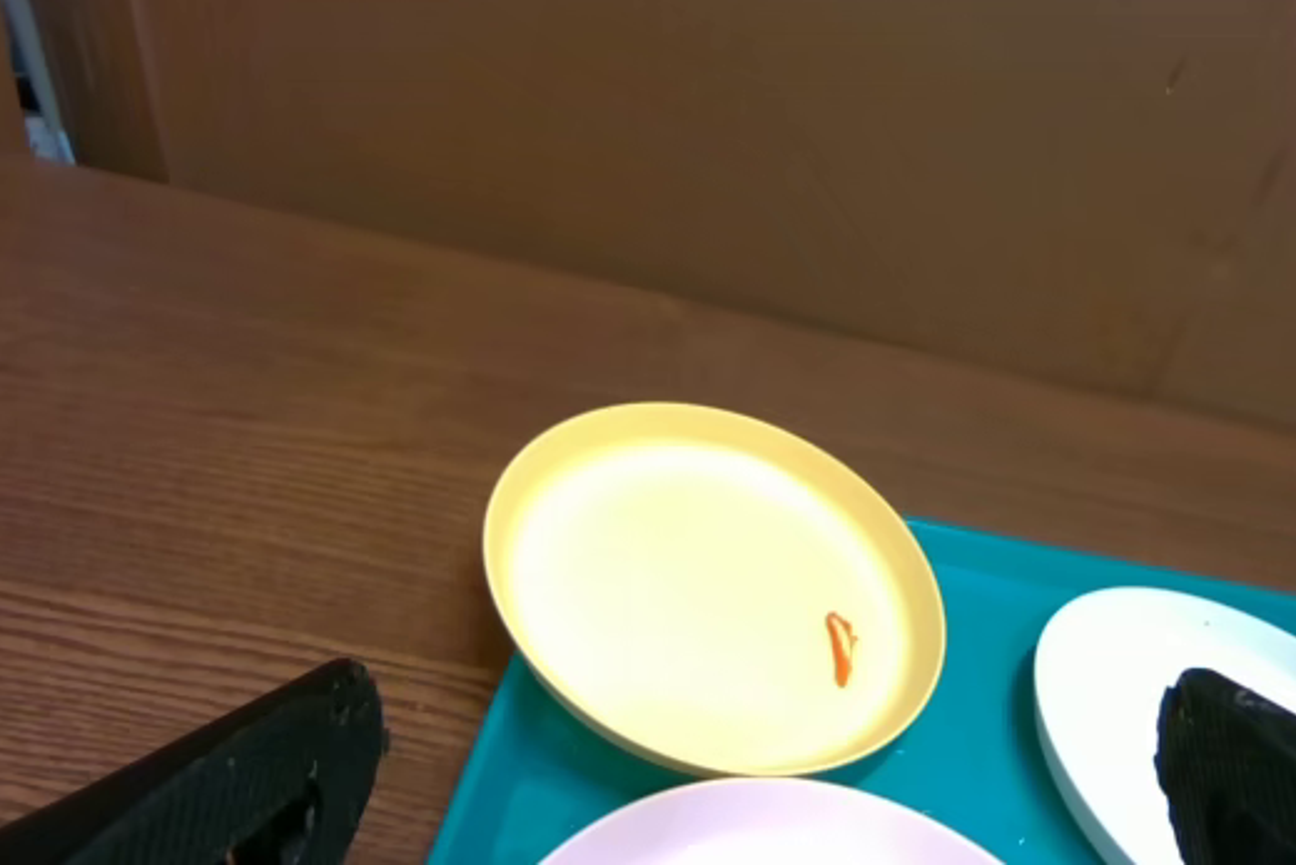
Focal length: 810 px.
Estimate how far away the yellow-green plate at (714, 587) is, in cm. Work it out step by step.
Physical size ≈ 17.9 cm
Edge pixels: (492, 498), (932, 687)
Size in the image = √((932 - 492)² + (687 - 498)²) = 479 px
Depth = focal length × physical size / size in the image = 810 × 17.9 / 479 = 30.3 cm
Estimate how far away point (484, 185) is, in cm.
58.1
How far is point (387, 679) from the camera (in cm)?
27.7
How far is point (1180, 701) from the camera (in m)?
0.092
